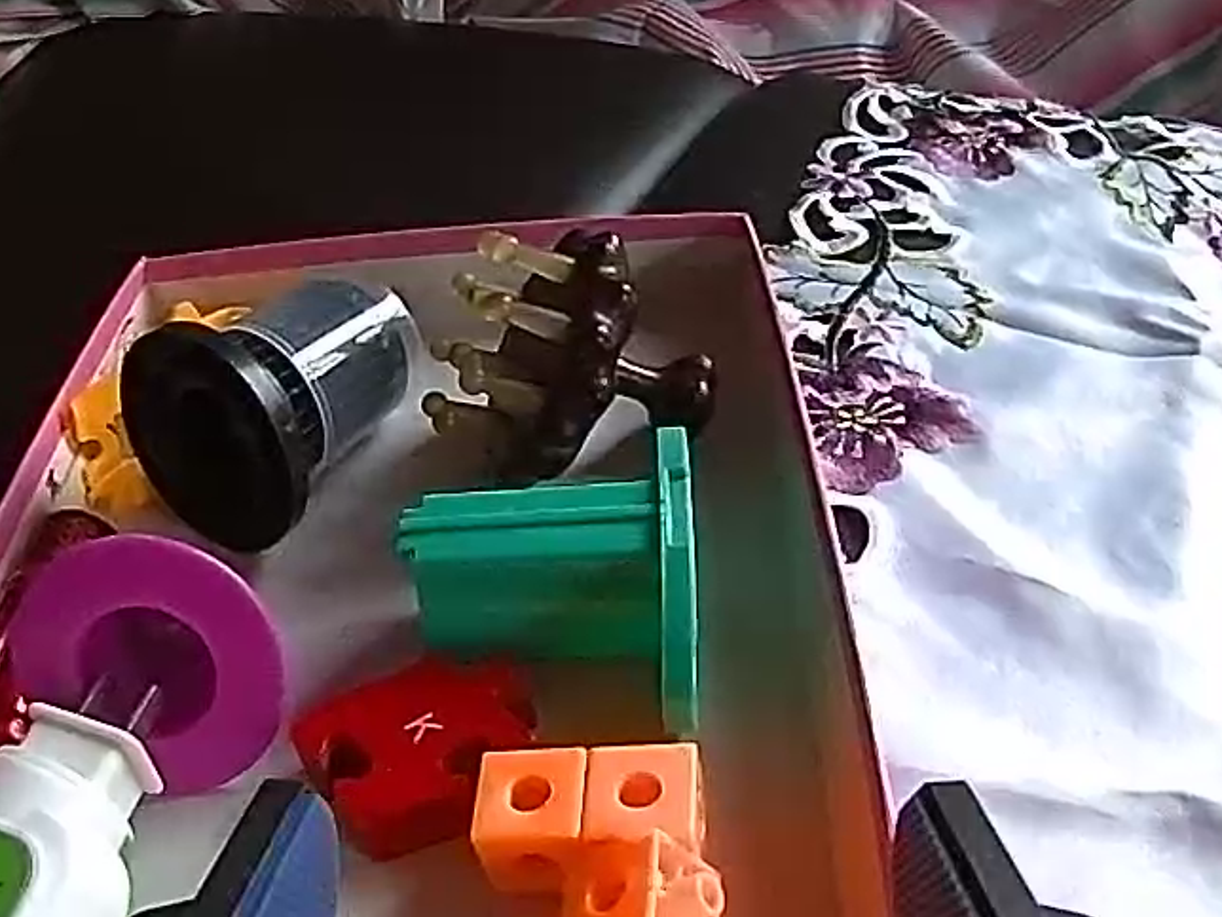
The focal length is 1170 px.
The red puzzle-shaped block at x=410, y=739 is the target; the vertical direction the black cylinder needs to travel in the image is down.
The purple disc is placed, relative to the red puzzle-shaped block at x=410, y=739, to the left in this shot.
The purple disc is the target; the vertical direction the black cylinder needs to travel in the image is down.
